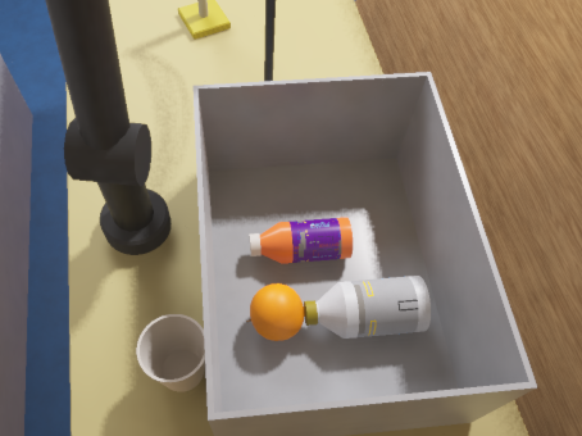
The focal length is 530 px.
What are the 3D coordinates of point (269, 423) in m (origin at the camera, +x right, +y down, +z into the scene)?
(-0.020, 0.197, 0.500)

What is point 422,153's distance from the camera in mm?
724

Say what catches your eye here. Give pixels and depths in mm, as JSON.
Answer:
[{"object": "bottle", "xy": [372, 307], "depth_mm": 627}, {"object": "cup", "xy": [173, 352], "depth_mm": 649}]

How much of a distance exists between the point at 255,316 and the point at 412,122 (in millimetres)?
349

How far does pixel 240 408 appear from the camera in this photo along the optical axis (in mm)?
621

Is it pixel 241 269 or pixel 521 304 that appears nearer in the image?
pixel 241 269

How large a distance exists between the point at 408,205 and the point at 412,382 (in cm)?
26.0

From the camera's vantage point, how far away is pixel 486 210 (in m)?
1.033

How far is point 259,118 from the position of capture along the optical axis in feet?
2.355

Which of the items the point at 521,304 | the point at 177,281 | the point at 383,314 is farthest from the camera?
the point at 521,304

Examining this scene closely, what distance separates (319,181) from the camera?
0.802 meters

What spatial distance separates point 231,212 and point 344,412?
0.360 metres

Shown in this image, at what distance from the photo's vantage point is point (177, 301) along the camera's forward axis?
27.17 inches

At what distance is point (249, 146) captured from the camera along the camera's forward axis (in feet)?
2.508

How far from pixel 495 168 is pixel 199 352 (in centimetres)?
64.4

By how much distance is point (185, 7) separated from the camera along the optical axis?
972 mm

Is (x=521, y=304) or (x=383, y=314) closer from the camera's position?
(x=383, y=314)

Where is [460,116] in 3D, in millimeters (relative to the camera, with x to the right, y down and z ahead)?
(335, -200, 1082)
